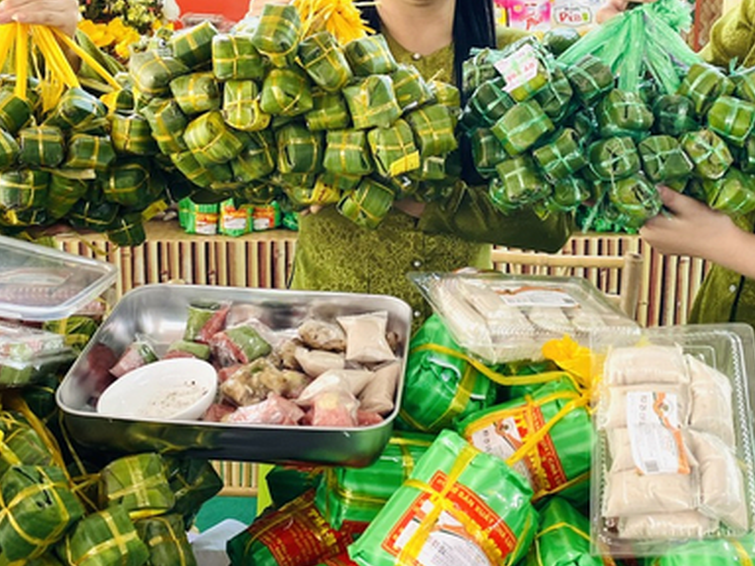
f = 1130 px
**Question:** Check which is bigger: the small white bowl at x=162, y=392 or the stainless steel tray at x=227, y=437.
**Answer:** stainless steel tray

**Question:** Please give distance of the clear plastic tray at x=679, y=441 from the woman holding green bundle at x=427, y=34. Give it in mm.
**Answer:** 754

